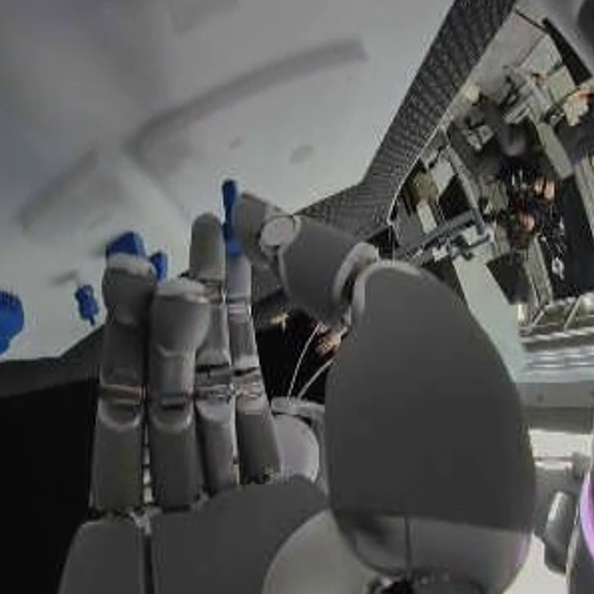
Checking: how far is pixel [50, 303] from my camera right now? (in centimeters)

14.6 centimeters

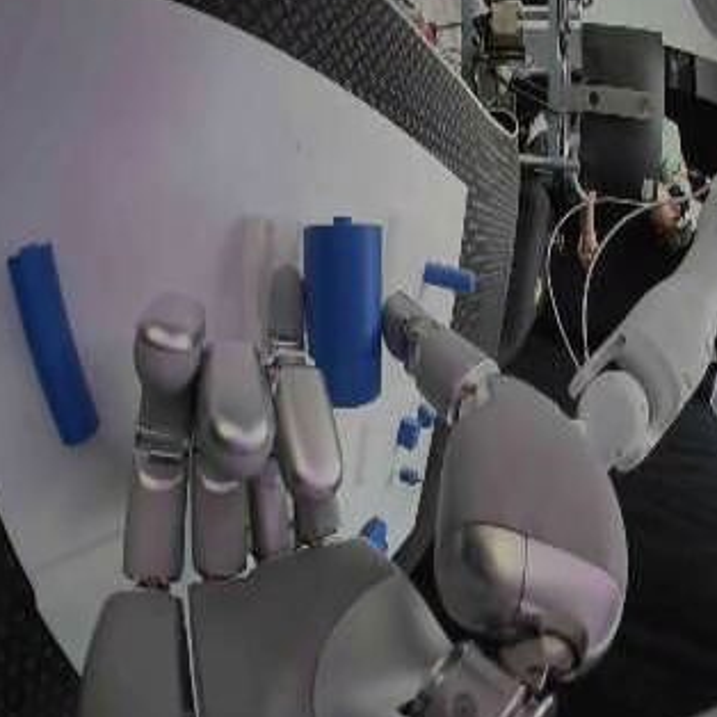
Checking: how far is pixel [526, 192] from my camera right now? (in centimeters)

108.0 centimeters

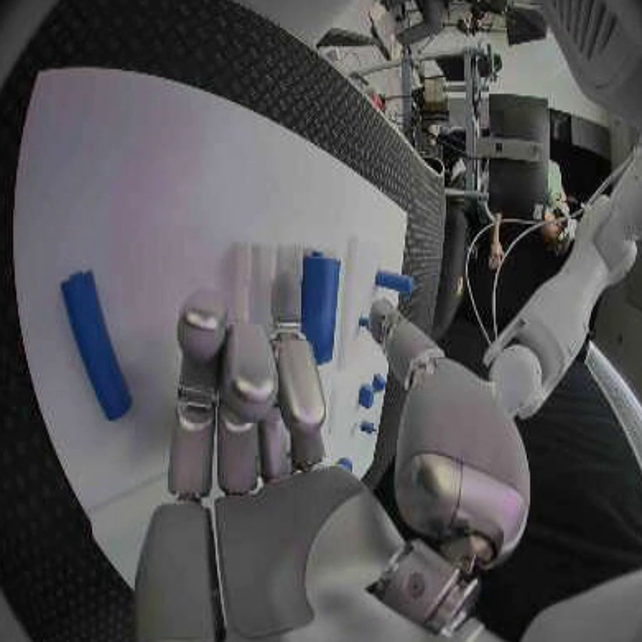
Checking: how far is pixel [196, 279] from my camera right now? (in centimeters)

10.3 centimeters

